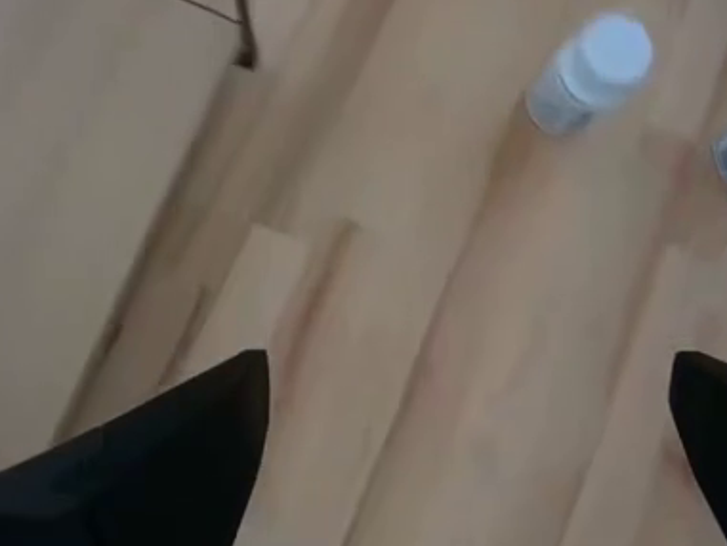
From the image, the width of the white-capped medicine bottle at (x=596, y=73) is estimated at 5.0 cm.
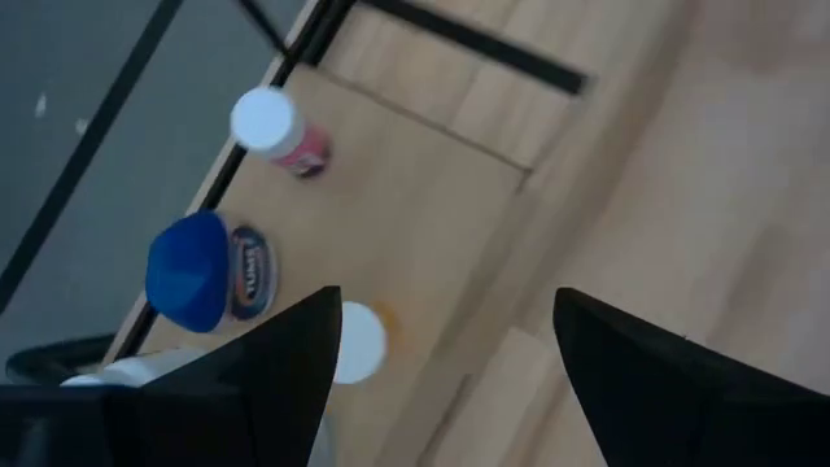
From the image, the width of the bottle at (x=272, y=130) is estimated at 3.4 cm.
